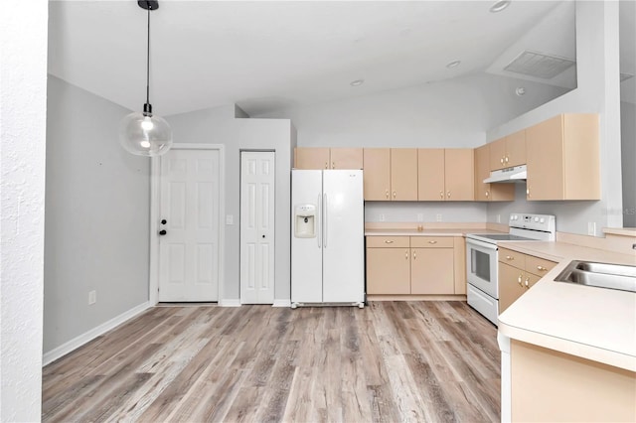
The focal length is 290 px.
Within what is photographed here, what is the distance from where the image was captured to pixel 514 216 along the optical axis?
3.48m

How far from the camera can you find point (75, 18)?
1847 millimetres

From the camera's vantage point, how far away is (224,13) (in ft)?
6.74

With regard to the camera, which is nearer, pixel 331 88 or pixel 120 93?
pixel 120 93

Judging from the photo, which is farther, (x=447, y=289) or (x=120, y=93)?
(x=447, y=289)

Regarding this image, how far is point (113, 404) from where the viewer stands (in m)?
1.84

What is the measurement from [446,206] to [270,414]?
3.60m

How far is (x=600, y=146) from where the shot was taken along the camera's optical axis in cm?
243

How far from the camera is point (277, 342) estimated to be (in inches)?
106

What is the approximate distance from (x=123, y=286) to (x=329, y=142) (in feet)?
10.3

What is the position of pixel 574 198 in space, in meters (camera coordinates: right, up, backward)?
(2.16, 0.11, -2.47)

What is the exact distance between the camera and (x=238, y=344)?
2643 mm

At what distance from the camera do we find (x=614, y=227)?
2.32 meters

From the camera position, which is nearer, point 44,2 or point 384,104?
point 44,2

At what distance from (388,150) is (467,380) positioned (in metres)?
2.84

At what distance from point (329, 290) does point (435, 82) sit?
11.0 feet

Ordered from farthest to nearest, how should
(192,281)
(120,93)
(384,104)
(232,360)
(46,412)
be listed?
(384,104), (192,281), (120,93), (232,360), (46,412)

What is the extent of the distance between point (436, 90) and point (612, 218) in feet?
9.04

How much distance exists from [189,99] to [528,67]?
4237 mm

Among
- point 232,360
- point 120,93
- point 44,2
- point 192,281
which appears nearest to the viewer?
point 44,2

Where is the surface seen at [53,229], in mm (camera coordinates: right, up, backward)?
(-2127, -148, -2369)

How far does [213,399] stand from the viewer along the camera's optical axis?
6.18 feet

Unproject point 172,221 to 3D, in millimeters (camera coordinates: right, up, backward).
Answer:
(-1818, -130, -3684)
